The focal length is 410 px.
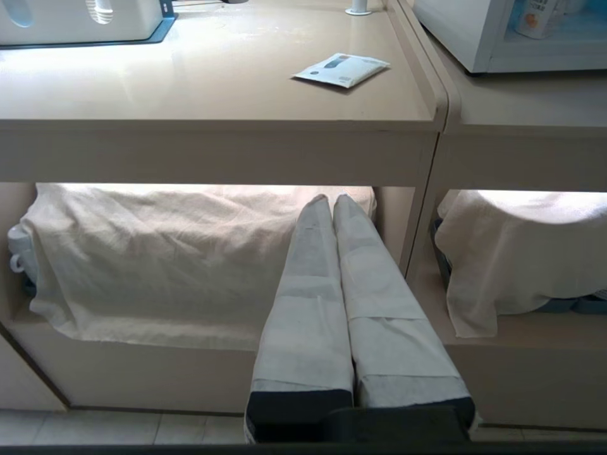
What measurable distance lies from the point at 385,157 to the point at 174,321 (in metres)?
0.579

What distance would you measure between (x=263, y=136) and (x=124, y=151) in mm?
193

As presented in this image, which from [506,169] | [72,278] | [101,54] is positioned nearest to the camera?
[506,169]

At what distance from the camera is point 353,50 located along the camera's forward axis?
69.7 cm

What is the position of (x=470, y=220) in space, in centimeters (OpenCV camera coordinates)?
(33.5, -1.4, 83.6)

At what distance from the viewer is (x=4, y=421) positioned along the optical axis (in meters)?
1.117

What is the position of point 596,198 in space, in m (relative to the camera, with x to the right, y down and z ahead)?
(0.553, -0.054, 0.785)

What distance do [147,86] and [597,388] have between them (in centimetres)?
110.9

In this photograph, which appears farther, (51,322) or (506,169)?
(51,322)

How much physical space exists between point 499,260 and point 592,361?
31.3 cm

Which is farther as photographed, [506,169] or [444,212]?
[444,212]

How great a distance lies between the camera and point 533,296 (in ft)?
2.771

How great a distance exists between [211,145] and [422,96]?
0.287 metres

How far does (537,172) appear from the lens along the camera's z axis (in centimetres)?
55.6

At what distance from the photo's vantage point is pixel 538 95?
0.560 m

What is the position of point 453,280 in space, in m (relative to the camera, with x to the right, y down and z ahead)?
(0.325, 0.116, 0.902)

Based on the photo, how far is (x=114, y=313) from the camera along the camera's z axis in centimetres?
88.2

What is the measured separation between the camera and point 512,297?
852 millimetres

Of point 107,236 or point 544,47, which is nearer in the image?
point 544,47

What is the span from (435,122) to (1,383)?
3.865ft

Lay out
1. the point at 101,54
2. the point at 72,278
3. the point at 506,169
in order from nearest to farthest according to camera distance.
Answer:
the point at 506,169 < the point at 101,54 < the point at 72,278

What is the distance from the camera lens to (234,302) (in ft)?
2.817

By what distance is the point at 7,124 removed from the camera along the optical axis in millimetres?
531
